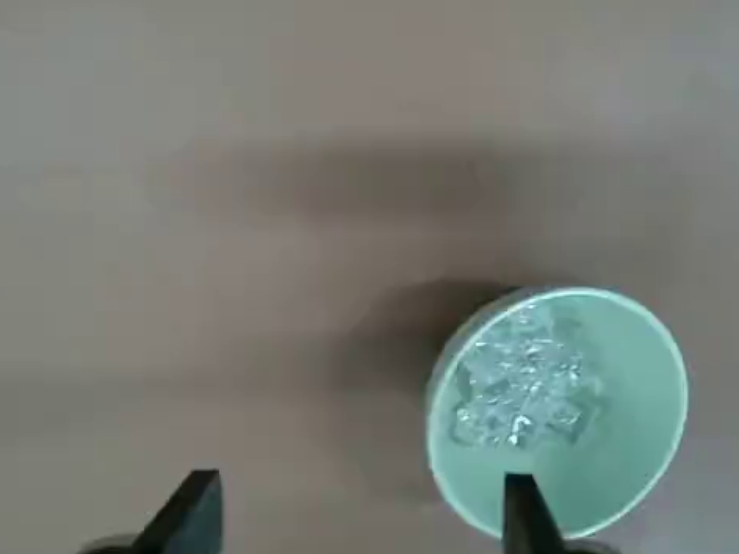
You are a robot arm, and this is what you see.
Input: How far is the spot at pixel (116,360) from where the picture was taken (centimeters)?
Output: 27.3 cm from the camera.
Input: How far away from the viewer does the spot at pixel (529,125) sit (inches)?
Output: 10.9 in, roughly.
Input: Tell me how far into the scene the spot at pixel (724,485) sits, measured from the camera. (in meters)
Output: 0.333 m.
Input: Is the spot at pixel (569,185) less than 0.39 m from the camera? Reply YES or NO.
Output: YES
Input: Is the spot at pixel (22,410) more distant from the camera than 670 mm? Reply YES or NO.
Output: NO
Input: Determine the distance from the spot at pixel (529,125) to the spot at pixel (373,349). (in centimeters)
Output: 12.6 cm or so.
